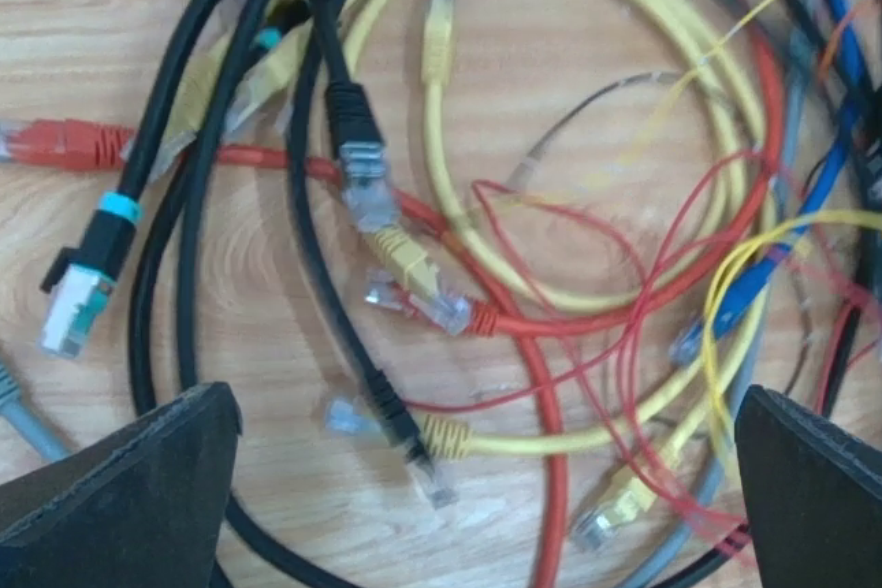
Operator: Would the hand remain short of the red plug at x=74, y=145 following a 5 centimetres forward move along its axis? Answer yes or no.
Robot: Yes.
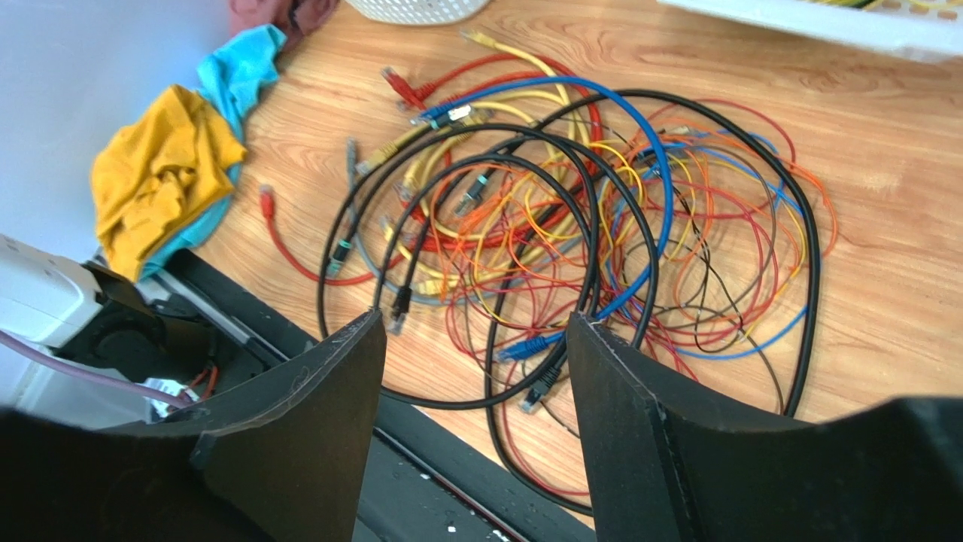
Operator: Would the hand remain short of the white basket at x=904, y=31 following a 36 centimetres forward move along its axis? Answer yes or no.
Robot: No.
